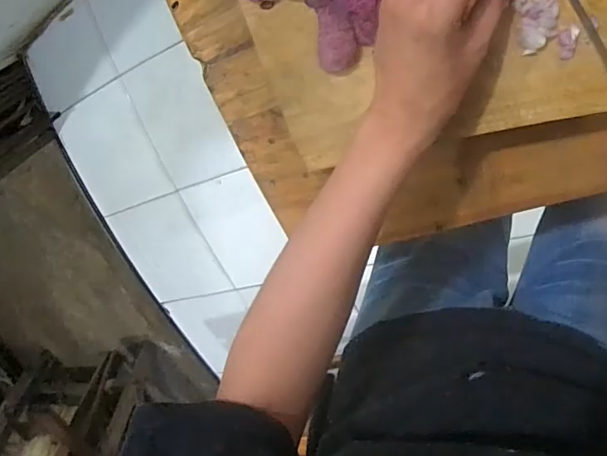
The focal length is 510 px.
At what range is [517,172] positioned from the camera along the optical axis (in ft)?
1.270

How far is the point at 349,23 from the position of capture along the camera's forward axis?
32.0cm

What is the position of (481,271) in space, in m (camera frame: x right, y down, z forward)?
(0.202, 0.050, 0.554)

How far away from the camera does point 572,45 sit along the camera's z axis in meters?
0.283

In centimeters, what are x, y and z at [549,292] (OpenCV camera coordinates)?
(25.2, 6.8, 47.9)

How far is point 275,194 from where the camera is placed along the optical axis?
48.5 cm

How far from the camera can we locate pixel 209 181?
62.72 inches

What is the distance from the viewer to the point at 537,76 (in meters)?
0.306

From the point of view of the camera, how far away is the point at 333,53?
33.6 centimetres

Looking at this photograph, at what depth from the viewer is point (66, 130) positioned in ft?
4.908

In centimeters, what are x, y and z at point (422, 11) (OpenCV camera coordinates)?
(5.8, -11.7, 25.3)

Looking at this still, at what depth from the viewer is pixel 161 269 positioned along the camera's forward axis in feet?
5.939
